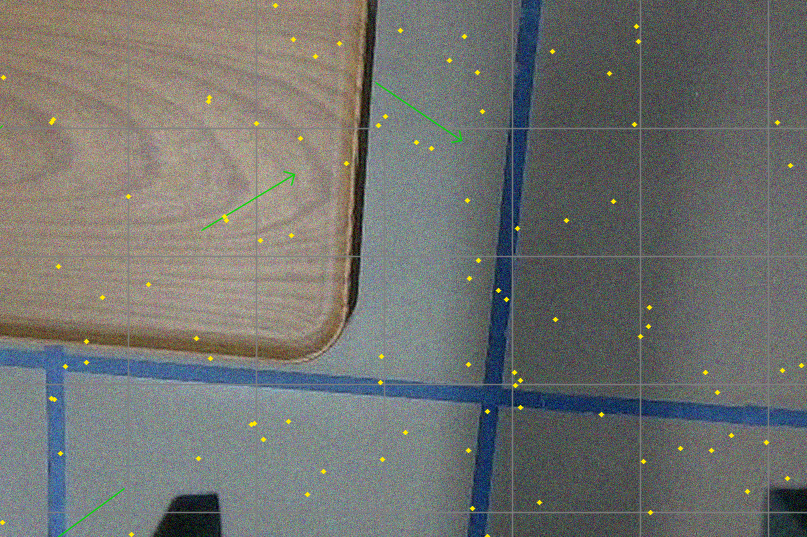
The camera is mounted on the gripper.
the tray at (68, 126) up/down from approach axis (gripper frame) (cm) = up by 5.9
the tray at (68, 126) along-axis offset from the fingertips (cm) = 31.1
